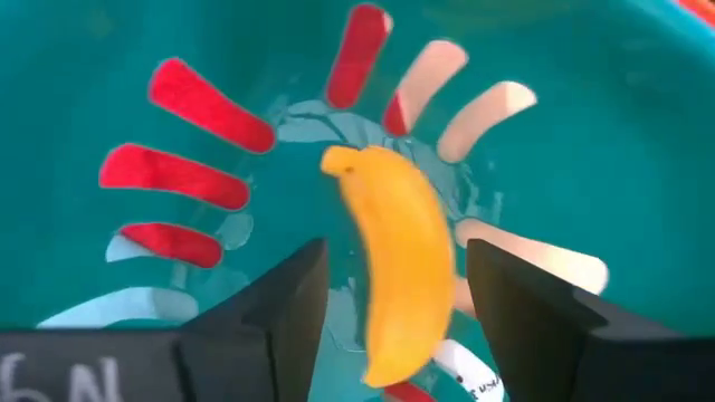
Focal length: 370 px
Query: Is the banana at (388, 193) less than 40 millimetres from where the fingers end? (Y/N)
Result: Y
